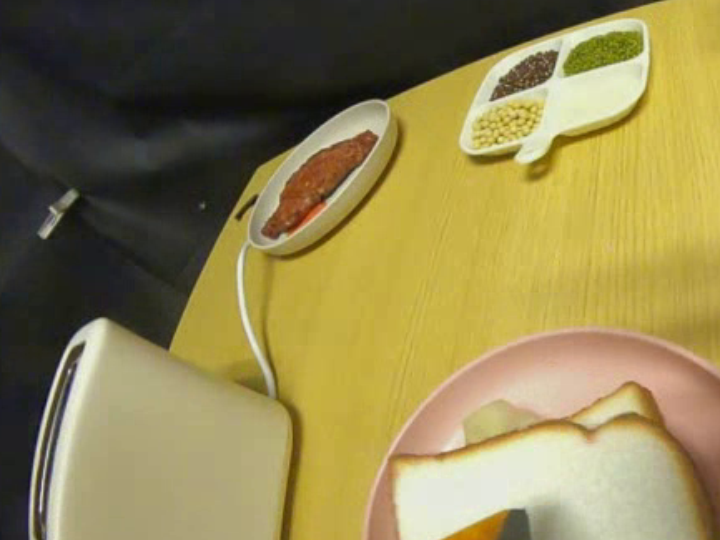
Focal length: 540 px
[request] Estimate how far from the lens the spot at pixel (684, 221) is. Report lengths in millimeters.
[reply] 246 millimeters
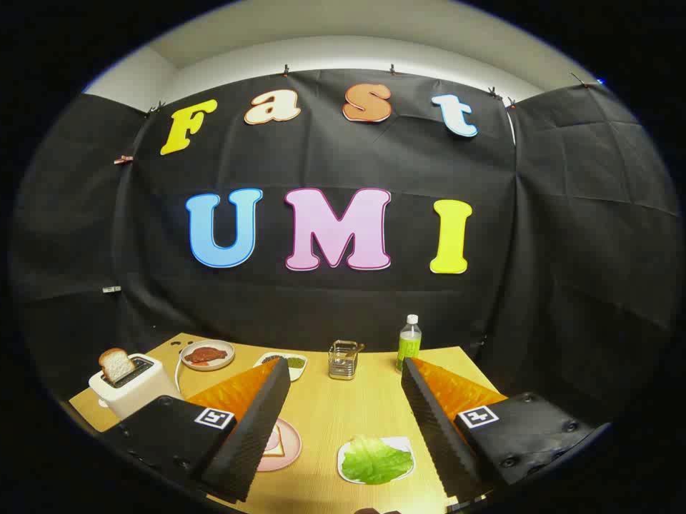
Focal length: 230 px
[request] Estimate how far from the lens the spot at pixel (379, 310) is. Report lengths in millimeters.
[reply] 827 millimeters
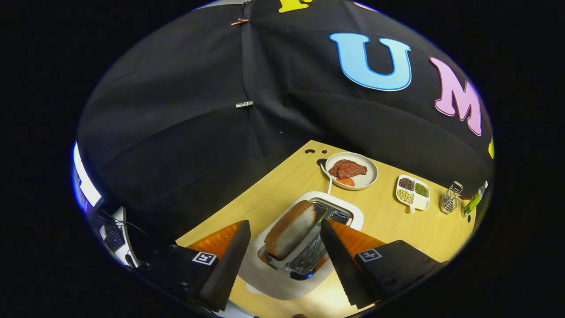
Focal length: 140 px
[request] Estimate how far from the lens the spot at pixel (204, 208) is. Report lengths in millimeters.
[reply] 733 millimeters
